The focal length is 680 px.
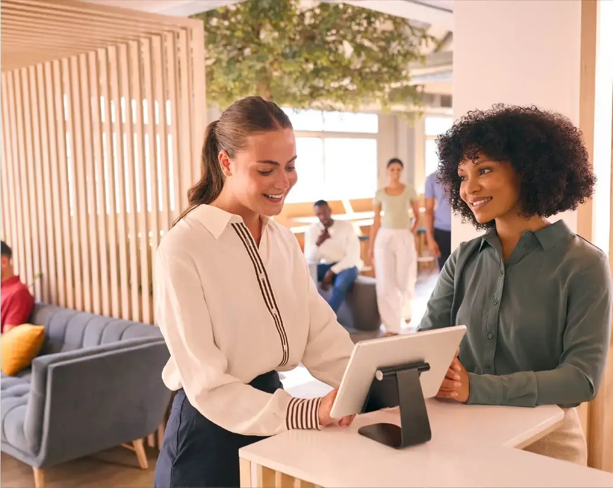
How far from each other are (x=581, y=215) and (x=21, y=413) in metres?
2.93

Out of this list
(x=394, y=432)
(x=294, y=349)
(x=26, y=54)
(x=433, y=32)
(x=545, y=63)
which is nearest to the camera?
(x=394, y=432)

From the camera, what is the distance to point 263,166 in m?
1.68

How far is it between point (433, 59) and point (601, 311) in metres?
7.87

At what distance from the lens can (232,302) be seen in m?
1.65

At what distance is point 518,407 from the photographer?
5.63 feet

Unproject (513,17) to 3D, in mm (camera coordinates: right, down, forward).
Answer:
(883, -967, 2898)

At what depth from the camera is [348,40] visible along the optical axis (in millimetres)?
6543

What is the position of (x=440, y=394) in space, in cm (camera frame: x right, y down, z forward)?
(35, 39, 175)

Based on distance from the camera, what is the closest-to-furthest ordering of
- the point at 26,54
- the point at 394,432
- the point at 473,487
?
the point at 473,487, the point at 394,432, the point at 26,54

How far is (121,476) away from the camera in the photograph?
3816 mm

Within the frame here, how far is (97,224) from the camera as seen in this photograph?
4664 mm

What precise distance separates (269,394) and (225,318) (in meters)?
0.21

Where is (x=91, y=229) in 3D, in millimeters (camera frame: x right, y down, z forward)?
(-1457, -98, 4590)

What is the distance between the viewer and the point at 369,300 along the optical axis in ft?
21.7

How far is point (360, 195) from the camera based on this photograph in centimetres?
1316

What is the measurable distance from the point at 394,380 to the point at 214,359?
419 mm

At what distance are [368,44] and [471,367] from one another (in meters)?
6.99

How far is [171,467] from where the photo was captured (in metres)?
1.73

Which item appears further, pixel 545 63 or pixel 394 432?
pixel 545 63

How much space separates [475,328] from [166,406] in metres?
2.48

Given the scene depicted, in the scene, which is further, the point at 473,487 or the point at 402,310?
the point at 402,310

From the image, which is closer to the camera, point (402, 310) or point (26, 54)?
point (26, 54)
